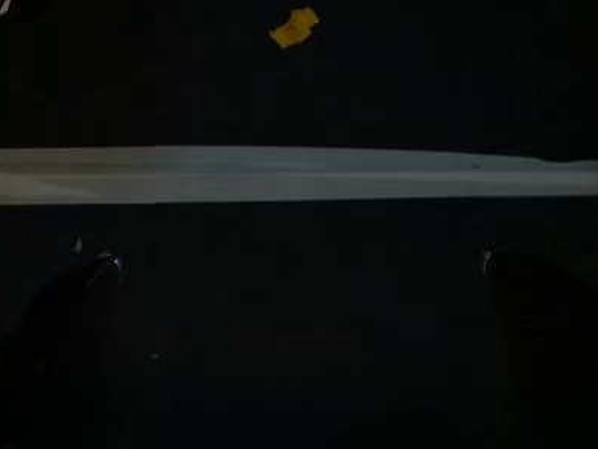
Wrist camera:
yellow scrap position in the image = (295,28)
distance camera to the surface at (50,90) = 51.7 cm
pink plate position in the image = no pink plate in view
